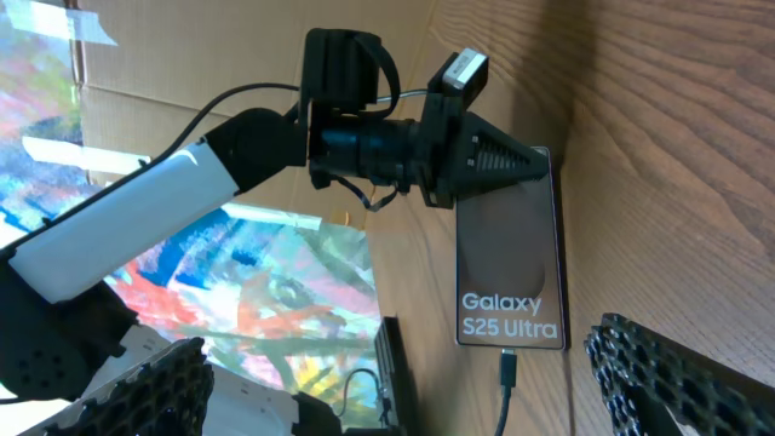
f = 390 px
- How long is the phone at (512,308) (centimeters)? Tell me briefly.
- I'd guess 12.3 cm.
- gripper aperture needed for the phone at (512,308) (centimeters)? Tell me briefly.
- About 7.7 cm across.
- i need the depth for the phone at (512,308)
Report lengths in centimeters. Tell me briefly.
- It's roughly 29.4 cm from the lens.
